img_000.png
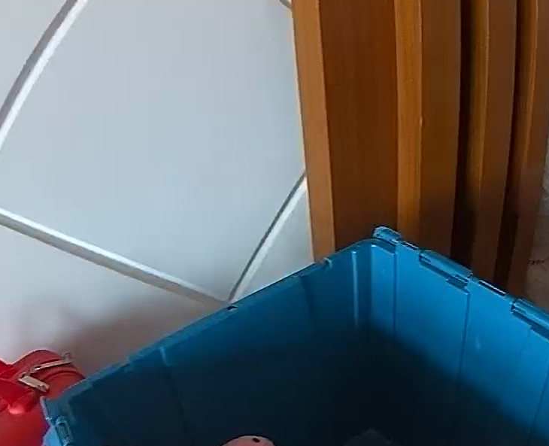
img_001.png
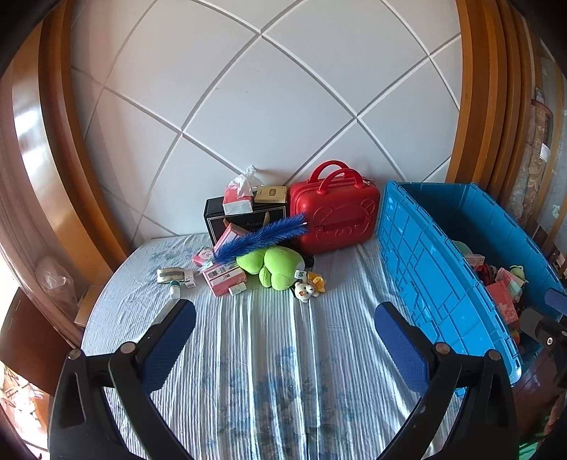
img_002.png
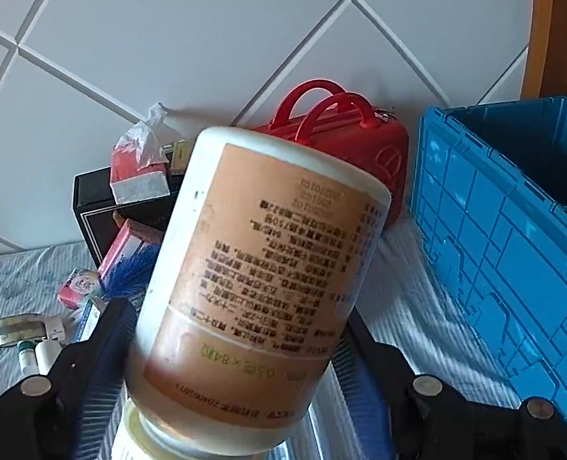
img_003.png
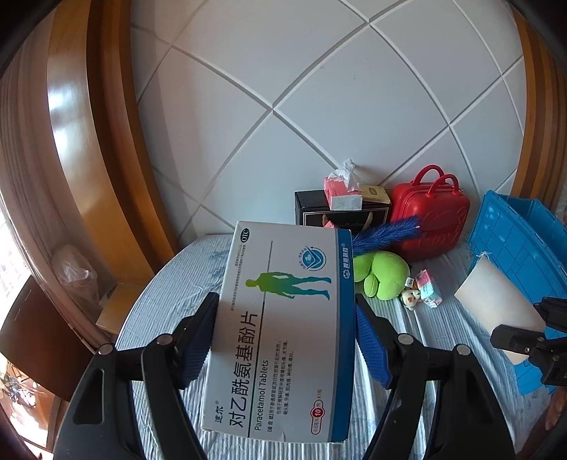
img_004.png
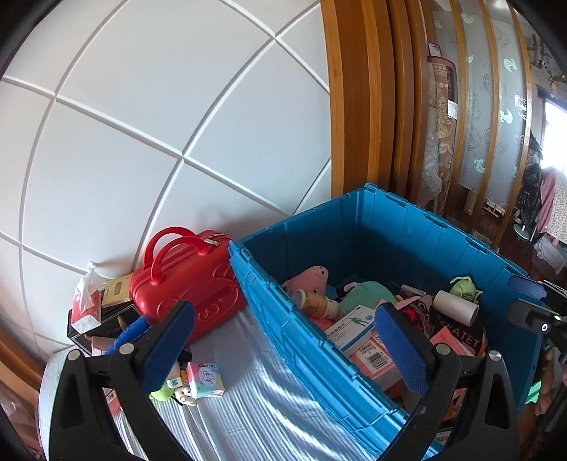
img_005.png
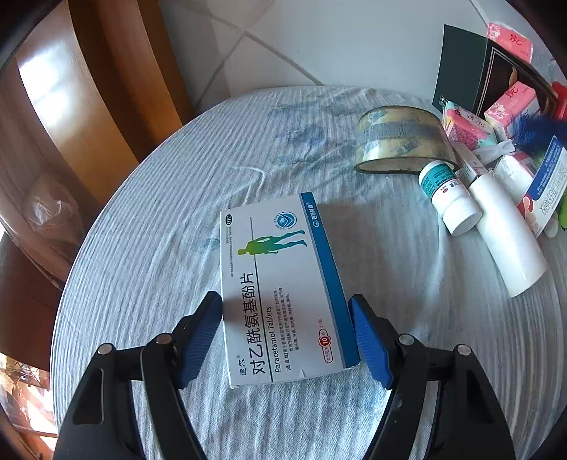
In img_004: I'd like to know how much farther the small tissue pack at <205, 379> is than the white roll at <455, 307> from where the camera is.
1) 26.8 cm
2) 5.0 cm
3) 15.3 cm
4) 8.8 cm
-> 4)
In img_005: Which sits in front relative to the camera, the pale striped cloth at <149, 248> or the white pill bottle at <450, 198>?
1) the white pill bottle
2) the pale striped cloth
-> 1)
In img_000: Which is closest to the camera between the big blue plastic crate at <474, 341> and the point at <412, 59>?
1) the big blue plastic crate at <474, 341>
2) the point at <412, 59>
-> 1)
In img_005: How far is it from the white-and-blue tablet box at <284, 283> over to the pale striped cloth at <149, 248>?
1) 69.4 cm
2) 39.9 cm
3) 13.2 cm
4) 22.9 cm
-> 3)
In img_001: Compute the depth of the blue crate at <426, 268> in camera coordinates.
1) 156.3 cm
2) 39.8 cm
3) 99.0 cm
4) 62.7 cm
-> 2)
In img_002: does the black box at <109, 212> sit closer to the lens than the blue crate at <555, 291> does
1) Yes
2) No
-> 2)
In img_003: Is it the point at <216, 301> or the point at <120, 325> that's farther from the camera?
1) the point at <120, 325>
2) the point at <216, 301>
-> 1)
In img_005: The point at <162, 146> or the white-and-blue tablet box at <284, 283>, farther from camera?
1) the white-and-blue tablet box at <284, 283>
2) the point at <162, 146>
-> 2)
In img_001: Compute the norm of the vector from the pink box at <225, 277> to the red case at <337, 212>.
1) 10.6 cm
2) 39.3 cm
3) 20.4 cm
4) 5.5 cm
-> 2)
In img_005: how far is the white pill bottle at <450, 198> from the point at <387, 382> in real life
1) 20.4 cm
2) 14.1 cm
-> 2)
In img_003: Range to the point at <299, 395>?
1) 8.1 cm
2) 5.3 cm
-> 1)
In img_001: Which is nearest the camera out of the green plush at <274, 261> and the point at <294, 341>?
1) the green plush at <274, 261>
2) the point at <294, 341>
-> 2)
